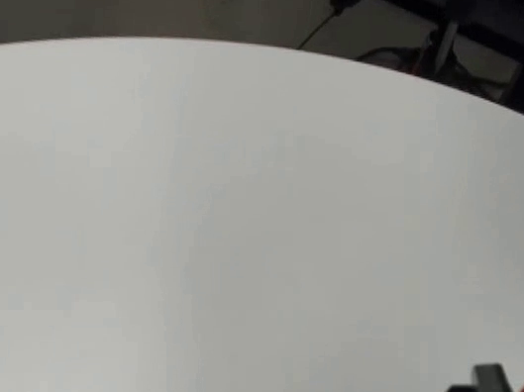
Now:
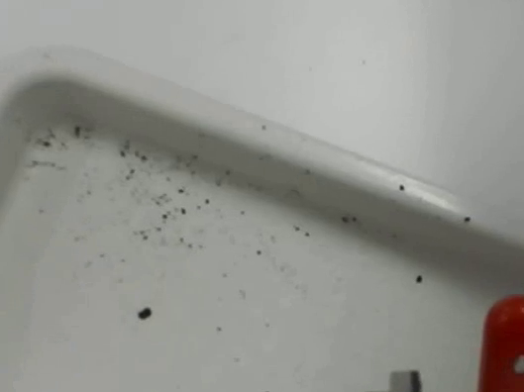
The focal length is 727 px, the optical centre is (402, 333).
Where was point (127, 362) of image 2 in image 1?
out of view
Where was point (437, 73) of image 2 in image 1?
out of view
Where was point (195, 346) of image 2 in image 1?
out of view
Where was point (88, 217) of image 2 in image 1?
out of view
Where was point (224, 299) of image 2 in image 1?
out of view
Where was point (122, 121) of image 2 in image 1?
out of view
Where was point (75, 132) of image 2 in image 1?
out of view
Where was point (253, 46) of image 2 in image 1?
out of view
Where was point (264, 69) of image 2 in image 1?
out of view
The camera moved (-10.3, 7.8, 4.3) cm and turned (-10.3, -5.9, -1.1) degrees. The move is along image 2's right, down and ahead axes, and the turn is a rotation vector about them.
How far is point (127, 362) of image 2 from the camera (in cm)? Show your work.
In image 1: out of view, so can't triangulate
Depth by eye ~ 25.3 cm
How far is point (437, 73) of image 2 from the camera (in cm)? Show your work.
In image 1: out of view, so can't triangulate
Depth by eye ~ 29.8 cm
